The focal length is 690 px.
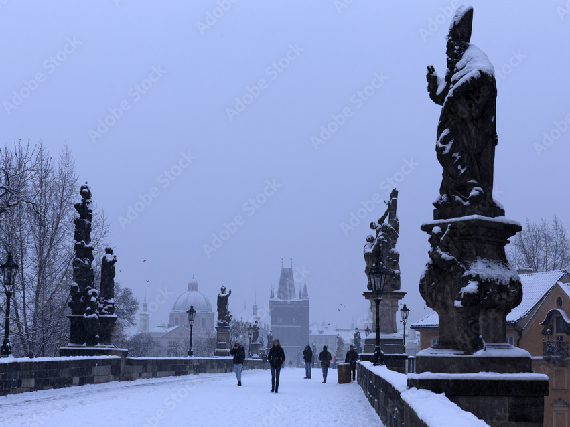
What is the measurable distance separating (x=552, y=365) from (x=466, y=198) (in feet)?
110

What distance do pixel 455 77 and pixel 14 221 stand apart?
23280 mm

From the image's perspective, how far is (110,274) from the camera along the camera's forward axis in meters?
23.7

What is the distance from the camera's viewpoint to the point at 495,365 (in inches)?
258

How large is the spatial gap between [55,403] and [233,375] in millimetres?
18949

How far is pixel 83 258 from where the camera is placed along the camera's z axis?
2233 centimetres

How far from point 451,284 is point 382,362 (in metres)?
11.4

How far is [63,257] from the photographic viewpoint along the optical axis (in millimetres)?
35557

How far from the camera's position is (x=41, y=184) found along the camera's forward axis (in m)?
32.4

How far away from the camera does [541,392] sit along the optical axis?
6.28 metres

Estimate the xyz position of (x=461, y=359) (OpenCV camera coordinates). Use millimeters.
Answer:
(1701, 1408, 6579)

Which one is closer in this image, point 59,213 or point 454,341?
point 454,341

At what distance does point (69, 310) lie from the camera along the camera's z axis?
120ft

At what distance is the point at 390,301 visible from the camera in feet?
76.0

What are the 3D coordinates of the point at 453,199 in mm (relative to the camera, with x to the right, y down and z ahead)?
(1785, -153, 7272)

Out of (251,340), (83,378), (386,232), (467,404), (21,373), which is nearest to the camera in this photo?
(467,404)

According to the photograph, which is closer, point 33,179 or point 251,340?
point 33,179

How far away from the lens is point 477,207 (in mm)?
7074

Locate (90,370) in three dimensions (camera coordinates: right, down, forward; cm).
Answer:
(-547, 443, 1956)

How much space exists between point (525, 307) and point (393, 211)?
19.7 meters

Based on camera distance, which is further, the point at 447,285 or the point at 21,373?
the point at 21,373

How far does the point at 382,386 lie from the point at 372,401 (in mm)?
3233

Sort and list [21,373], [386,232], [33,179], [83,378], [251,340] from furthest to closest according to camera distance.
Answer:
1. [251,340]
2. [33,179]
3. [386,232]
4. [83,378]
5. [21,373]
